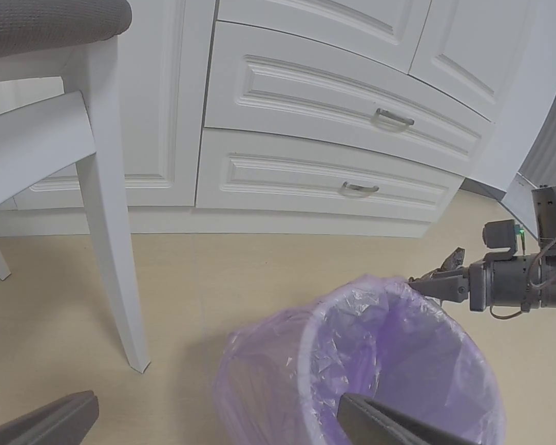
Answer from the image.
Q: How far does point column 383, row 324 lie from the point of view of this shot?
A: 282 mm
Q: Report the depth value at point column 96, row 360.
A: 314 mm
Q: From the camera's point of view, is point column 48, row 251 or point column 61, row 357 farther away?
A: Point column 48, row 251
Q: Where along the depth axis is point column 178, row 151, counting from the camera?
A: 478 mm
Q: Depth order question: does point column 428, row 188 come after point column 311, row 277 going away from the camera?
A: Yes
